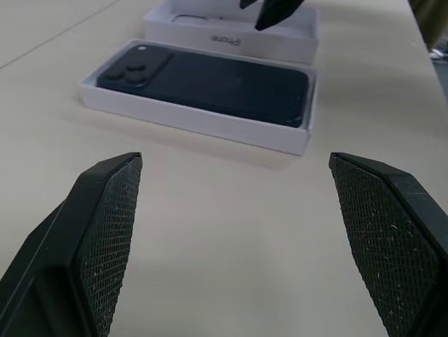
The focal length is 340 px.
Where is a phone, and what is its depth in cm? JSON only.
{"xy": [163, 70], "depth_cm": 27.8}
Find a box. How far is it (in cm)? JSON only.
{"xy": [202, 16], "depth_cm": 42.3}
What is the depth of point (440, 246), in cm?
5.9
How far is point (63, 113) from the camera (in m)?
0.263
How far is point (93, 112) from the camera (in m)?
0.266
